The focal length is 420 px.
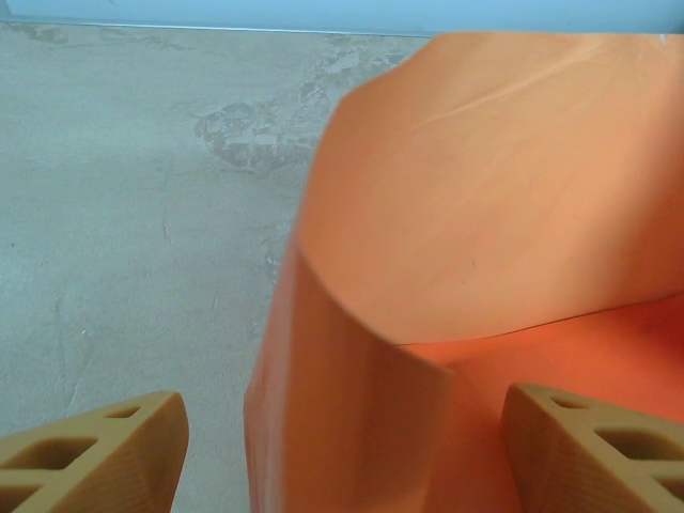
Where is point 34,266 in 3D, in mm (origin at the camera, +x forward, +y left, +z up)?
(249, 183, -8)

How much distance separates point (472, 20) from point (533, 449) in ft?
1.949

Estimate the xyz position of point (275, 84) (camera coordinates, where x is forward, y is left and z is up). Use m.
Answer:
(0.381, 0.057, 0.155)

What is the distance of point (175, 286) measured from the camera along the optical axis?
0.843 feet

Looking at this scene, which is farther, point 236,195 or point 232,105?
point 232,105

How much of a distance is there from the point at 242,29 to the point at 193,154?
186 millimetres

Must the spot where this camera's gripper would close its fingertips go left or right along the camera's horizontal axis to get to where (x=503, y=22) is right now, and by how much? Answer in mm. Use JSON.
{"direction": "right", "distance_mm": 224}

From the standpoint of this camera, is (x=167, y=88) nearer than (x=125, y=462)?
No

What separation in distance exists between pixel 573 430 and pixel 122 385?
0.723ft

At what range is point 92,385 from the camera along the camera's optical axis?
0.218 metres

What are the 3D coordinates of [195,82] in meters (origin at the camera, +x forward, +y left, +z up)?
(0.365, 0.126, 0.151)

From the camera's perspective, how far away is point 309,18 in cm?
49.4

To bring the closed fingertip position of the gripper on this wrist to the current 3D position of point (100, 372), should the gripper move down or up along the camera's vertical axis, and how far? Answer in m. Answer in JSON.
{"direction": "down", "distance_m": 0.030}

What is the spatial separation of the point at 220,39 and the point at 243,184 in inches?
7.56

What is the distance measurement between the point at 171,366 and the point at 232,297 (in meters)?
0.053

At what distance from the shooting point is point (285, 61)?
0.403m

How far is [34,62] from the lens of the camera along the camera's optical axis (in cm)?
34.6

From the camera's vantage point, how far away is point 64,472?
0.060 metres

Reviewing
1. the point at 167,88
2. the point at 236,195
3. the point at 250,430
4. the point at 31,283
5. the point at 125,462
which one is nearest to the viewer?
the point at 125,462

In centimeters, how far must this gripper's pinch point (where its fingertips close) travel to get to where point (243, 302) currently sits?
17.5

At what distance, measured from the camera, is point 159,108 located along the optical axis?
0.341 meters

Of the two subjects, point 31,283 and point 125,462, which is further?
point 31,283

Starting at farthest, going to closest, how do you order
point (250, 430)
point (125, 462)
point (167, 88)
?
point (167, 88), point (250, 430), point (125, 462)

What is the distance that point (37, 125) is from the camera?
31.0cm

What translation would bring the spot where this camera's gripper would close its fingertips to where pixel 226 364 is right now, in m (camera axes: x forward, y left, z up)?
(0.142, 0.064, -0.029)

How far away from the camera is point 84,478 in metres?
0.060

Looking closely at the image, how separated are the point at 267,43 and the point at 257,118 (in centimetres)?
11.5
